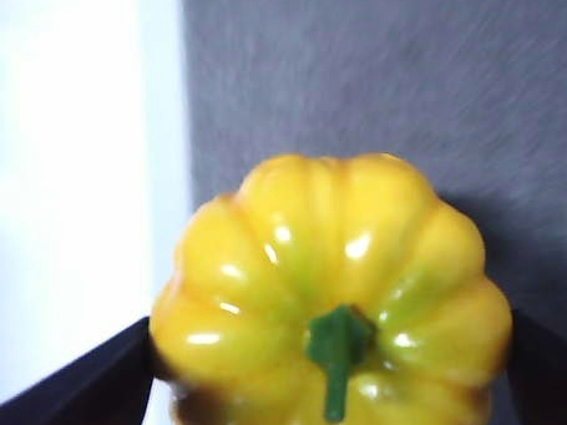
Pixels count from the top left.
please estimate depth for the yellow ribbed pumpkin at [332, 327]
[centimetres] Number only.

9.5

quick q: the point at [263, 298] under 5 cm from the cam? Yes or no?

No.

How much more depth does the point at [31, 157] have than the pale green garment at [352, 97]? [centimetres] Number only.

Not in the image.

